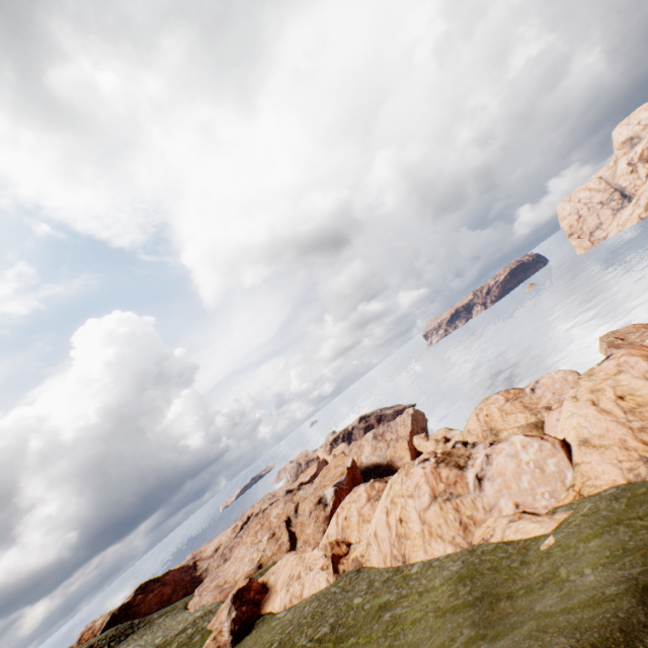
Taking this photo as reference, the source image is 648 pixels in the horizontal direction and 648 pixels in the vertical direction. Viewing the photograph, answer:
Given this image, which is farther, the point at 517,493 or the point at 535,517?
the point at 517,493

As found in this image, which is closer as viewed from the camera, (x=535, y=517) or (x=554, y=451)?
(x=535, y=517)

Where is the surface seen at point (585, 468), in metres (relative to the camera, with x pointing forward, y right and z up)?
(21.17, 17.10, -9.43)

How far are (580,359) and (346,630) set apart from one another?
68.2 metres

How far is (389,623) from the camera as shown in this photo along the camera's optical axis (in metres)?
18.3

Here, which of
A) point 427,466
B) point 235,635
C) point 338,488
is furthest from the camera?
point 338,488

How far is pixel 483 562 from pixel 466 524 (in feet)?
16.8

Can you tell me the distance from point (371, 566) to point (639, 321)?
69287mm

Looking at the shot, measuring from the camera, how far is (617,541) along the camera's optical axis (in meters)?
13.1

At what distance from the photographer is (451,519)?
24.4m

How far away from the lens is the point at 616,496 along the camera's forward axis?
1734 cm

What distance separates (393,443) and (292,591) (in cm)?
5061

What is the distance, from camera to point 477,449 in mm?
27500

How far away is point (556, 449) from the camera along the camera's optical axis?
75.0ft

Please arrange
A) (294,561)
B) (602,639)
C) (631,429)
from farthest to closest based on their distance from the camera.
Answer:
(294,561) > (631,429) > (602,639)

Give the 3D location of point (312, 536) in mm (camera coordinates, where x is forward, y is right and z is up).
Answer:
(51344, -1845, -33614)

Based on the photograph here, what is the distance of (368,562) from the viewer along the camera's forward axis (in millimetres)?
29188

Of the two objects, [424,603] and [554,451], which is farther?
[554,451]

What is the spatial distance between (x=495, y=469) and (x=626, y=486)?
7738mm

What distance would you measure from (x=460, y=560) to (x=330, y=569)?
15.7 meters

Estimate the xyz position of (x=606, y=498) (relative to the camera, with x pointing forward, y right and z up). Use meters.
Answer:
(17.80, 15.54, -9.59)

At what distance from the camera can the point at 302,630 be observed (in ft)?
73.5

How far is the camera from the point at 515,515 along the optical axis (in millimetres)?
21547
